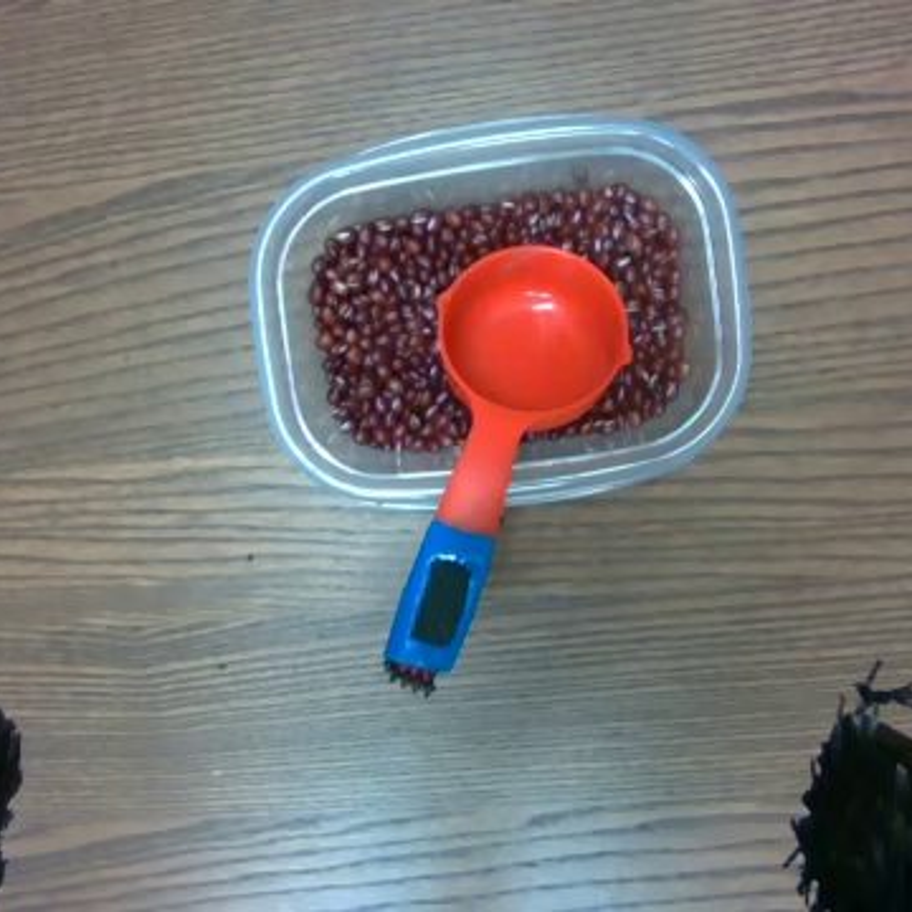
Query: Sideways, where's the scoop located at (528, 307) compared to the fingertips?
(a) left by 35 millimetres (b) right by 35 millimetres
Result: (b) right by 35 millimetres
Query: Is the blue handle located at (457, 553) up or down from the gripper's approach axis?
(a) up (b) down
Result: (b) down
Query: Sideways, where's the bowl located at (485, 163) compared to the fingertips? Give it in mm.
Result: right by 19 millimetres
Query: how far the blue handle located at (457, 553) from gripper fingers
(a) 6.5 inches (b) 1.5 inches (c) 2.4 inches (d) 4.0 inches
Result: (a) 6.5 inches
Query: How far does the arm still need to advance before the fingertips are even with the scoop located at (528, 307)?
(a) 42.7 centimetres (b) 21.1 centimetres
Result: (b) 21.1 centimetres
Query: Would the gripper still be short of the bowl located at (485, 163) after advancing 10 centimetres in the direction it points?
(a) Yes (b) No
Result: (a) Yes
